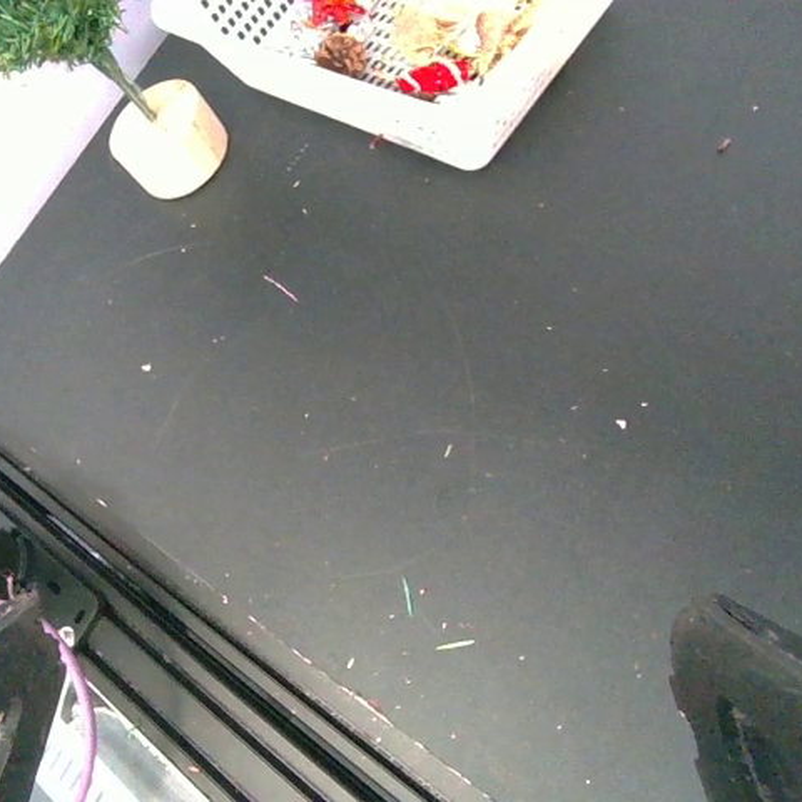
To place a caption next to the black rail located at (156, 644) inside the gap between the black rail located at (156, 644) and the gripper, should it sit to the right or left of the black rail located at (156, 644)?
right
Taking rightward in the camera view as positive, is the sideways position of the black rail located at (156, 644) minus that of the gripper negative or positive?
negative
